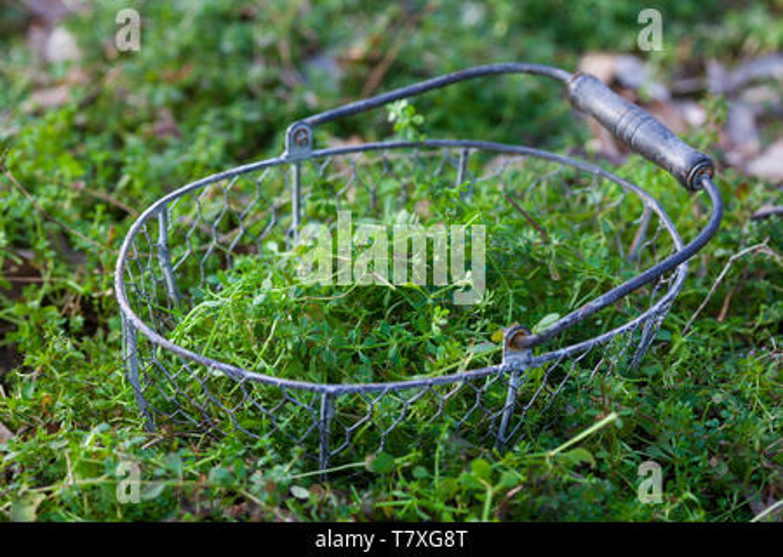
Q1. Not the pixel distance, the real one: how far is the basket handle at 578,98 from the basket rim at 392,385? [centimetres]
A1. 21.4 cm.

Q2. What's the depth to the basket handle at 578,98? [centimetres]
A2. 63.6 cm.

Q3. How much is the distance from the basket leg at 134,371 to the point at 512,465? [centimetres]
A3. 17.4 cm.

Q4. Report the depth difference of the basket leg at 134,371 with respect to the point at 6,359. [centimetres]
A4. -10.8 cm.

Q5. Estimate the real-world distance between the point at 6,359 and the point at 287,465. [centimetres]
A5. 21.9 cm.

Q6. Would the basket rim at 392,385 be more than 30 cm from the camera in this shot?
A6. Yes.

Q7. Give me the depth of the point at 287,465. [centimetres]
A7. 52.6 cm.

